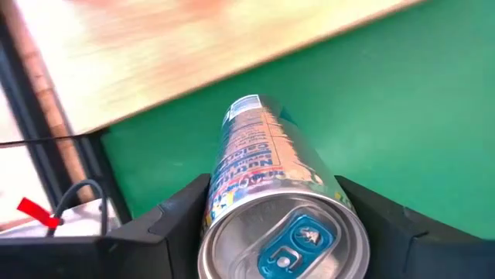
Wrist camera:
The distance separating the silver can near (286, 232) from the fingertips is 3.8 cm.
